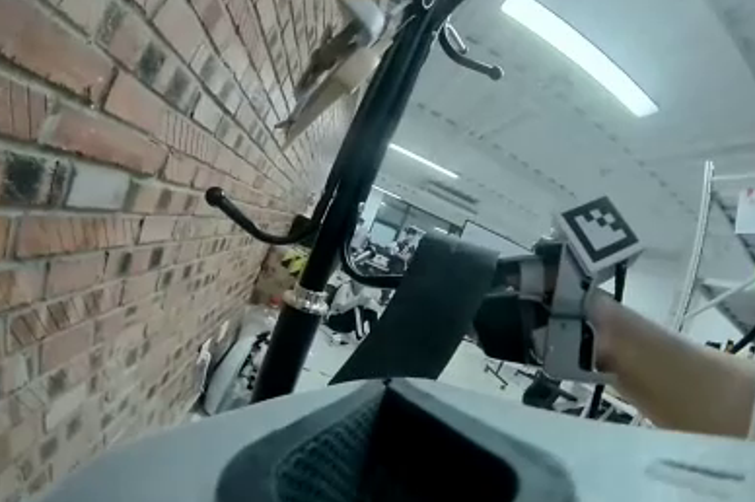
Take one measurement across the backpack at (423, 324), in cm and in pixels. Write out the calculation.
Actual size ≈ 6.2 cm
Edge pixels: (389, 303), (457, 346)
Apparent size = √((457 − 389)² + (346 − 303)²) = 80 px
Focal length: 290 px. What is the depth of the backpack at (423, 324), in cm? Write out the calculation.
Depth = focal length × actual size / apparent size = 290 × 6.2 / 80 = 22.5 cm
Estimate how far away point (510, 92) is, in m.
2.536
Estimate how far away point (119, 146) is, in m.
0.297
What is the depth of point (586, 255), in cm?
20.4
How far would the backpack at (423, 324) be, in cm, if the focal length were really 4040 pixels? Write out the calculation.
Depth = focal length × actual size / apparent size = 4040 × 6.2 / 80 = 313.1 cm
